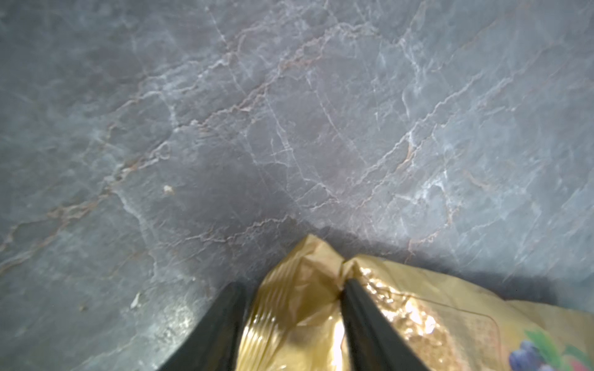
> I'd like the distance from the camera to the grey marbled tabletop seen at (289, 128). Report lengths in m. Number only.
0.098
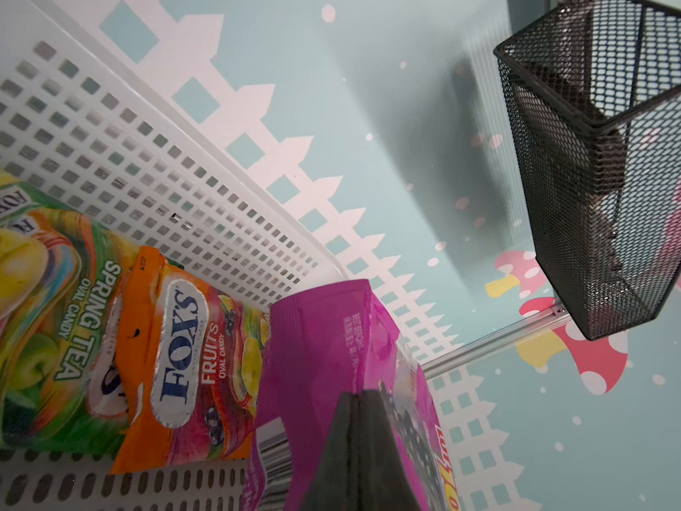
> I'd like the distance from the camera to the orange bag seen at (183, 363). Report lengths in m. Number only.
0.205
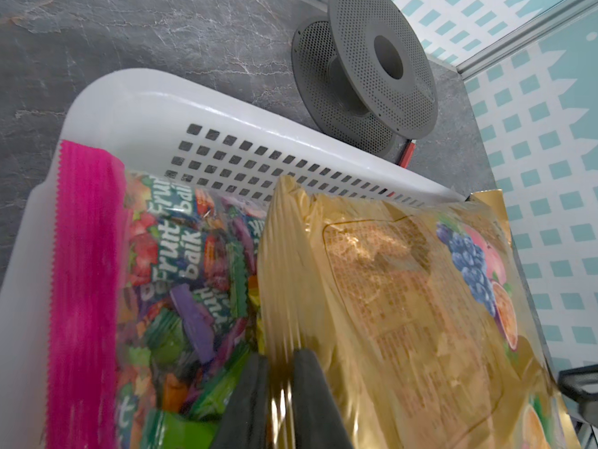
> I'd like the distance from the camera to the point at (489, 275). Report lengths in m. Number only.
0.199
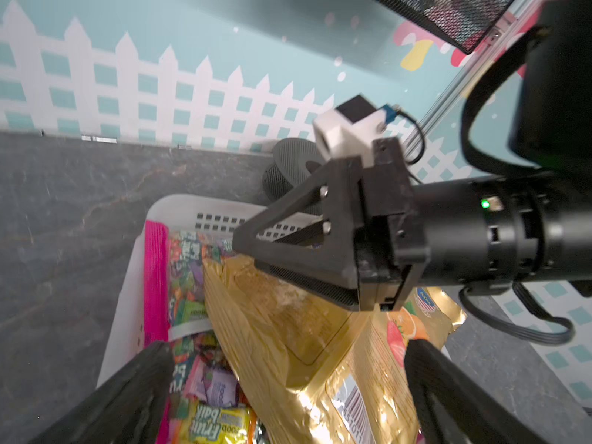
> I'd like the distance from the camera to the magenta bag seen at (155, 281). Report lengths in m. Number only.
0.209
